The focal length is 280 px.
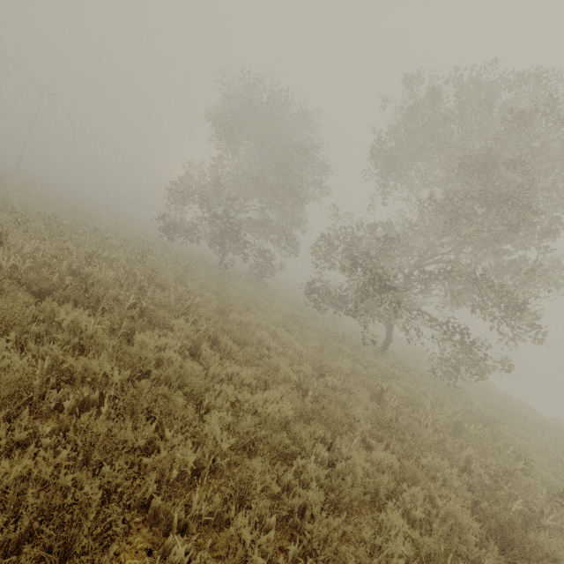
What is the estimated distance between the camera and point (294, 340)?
11156mm

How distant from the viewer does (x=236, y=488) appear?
3137mm

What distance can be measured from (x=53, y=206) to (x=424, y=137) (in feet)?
71.1

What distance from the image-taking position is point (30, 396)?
10.6 ft

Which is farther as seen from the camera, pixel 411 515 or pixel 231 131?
pixel 231 131

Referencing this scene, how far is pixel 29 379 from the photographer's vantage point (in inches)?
132

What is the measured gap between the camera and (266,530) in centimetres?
300

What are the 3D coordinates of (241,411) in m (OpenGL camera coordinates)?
(-0.69, -2.18, -4.72)

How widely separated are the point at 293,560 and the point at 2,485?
268cm

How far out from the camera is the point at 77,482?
8.48 feet

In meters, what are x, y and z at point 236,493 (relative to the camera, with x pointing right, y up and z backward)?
(-0.51, -2.38, -3.16)

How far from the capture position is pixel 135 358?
461 cm

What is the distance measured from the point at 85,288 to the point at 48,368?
291 centimetres

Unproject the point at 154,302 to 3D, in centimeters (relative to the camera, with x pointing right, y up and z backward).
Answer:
(-369, -60, -817)

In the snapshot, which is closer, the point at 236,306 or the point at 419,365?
the point at 236,306

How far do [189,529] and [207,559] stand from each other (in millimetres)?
317

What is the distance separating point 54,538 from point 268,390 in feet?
13.5

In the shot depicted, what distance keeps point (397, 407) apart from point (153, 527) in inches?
255

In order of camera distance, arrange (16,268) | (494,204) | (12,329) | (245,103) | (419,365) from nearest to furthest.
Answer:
1. (12,329)
2. (16,268)
3. (494,204)
4. (419,365)
5. (245,103)

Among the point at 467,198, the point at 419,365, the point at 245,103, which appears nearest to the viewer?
the point at 467,198

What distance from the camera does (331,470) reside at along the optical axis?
4.74 meters

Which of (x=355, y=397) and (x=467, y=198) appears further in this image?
(x=467, y=198)
